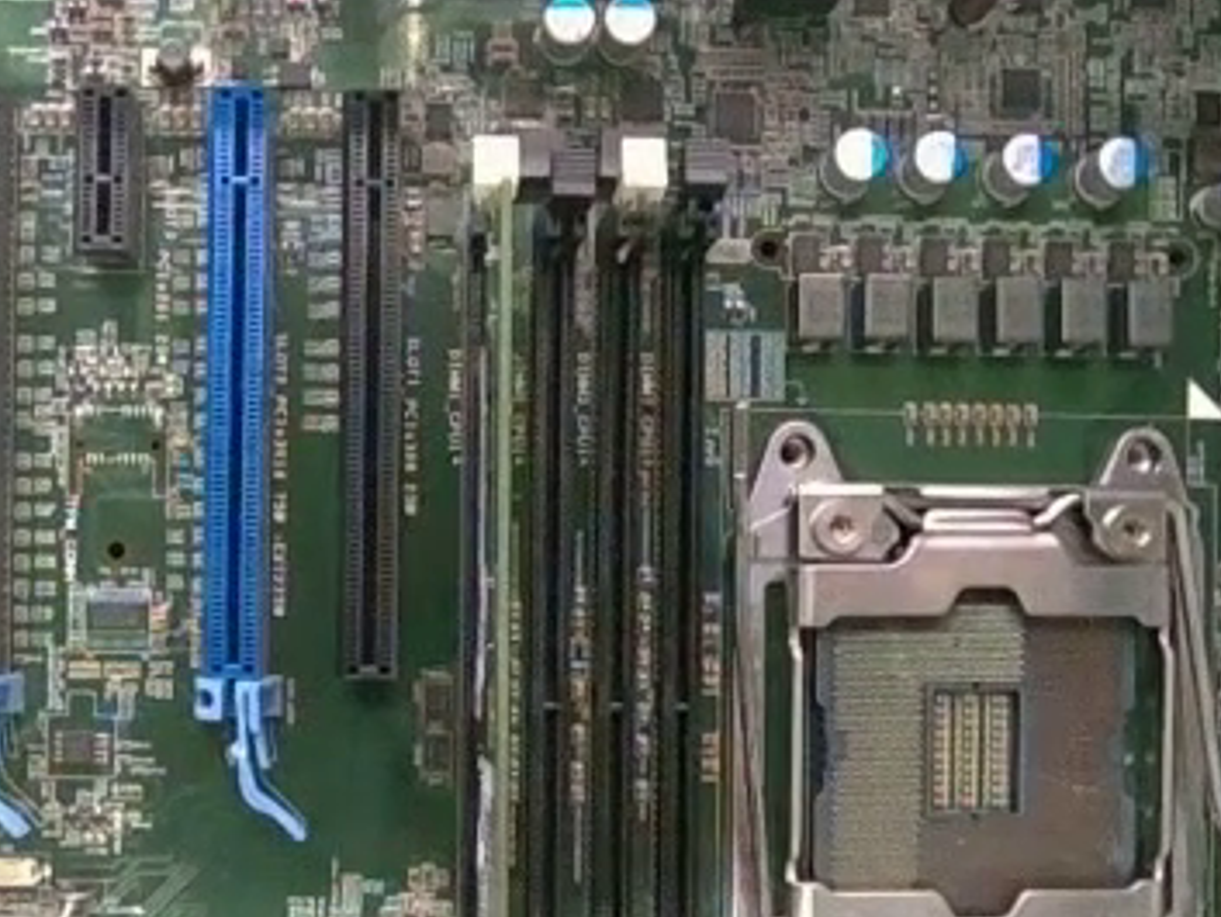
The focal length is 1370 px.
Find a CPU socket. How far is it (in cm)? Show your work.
Position in the image: (977, 825)
Opposite edges: (735, 749), (1219, 749)
Span in pixels = 1219 − 735 = 484 px
Physical span ≈ 7.7 cm
Depth = focal length × physical span ÷ span in pixels = 1370 × 7.7 ÷ 484 = 21.8 cm
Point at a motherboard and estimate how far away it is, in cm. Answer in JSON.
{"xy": [555, 455], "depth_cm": 21.6}
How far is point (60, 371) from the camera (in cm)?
21.6
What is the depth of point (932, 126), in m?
0.22
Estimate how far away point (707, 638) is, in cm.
21.7
